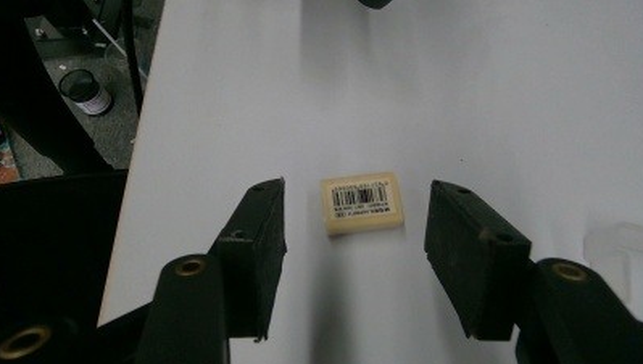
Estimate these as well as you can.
Depth comparison of the point at (x=63, y=62) and the point at (x=545, y=269): the farther is the point at (x=63, y=62).
Along the camera's viewing axis, the point at (x=124, y=73) is 40.6 in out.
The real-world distance between the point at (x=571, y=63) and the point at (x=65, y=273) is approximately 14.5 in.
The camera's distance to the point at (x=65, y=273) comes out to 10.6 in.
